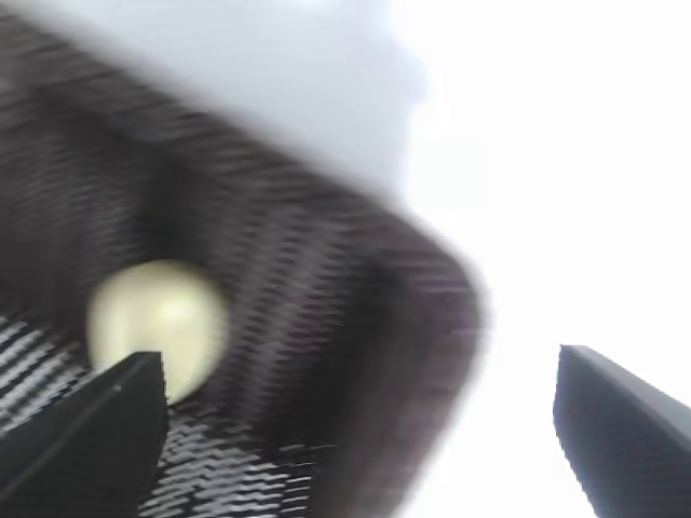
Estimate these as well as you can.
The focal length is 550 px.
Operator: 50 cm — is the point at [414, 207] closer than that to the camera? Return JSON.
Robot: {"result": true}
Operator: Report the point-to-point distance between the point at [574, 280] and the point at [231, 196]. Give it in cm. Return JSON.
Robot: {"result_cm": 17.6}
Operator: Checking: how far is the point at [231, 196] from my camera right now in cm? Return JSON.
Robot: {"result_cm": 28.8}
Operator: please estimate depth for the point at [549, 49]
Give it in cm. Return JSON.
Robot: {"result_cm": 25.7}
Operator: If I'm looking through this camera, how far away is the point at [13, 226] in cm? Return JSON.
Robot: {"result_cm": 32.2}
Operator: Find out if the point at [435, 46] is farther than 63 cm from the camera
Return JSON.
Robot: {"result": false}
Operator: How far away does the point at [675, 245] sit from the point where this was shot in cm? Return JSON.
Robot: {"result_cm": 25.1}
